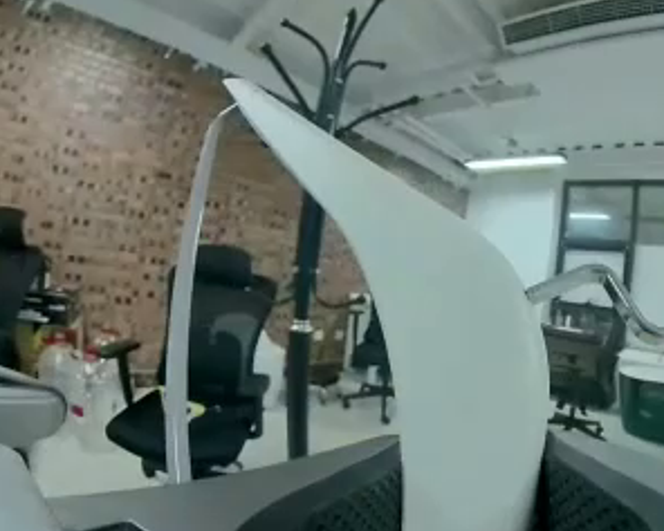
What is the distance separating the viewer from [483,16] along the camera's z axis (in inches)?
103.25

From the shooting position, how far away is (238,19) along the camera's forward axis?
3.749m

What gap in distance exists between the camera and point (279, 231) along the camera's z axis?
4.548 metres

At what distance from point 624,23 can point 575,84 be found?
3.202 ft

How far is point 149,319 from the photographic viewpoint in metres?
3.736

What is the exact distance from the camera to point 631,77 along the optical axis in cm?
199.2

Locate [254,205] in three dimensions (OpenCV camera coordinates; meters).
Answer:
(-0.943, -0.716, 4.317)

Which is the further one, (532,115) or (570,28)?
(532,115)

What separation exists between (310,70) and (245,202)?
6.651 feet

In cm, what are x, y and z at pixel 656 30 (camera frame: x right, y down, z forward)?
(216.6, -179.8, 141.6)

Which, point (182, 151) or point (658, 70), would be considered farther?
point (182, 151)

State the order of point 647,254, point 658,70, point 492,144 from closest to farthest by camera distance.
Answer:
point 658,70
point 647,254
point 492,144

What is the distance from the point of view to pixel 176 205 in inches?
149.27

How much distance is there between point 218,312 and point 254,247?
7.184 feet

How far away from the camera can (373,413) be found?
378.9cm

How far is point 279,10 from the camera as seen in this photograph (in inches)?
121.70

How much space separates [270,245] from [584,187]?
18.078 feet

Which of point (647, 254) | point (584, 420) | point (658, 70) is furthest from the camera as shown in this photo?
point (647, 254)

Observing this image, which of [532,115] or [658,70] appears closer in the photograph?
[658,70]

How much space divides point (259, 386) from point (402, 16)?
343.3cm

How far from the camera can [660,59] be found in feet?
5.333

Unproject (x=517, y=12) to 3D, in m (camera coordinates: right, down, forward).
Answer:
(1.494, -2.376, 2.375)

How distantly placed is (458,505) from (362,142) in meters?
5.462
